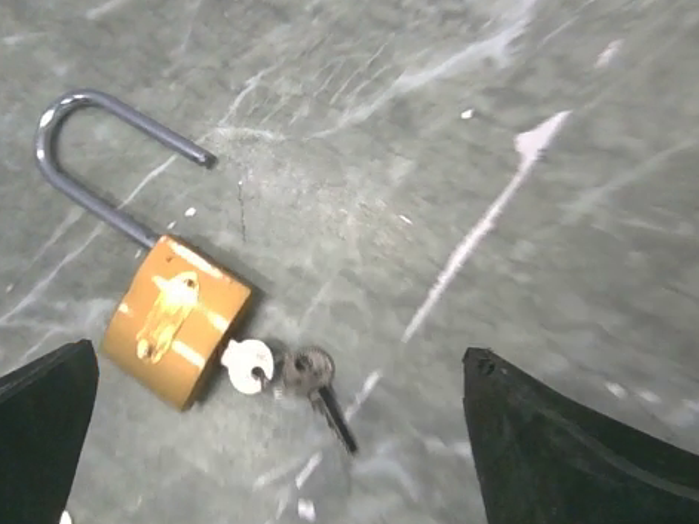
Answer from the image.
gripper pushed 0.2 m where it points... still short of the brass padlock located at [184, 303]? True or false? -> false
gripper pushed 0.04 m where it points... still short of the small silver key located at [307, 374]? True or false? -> true
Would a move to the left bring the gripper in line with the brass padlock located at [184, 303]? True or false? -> true
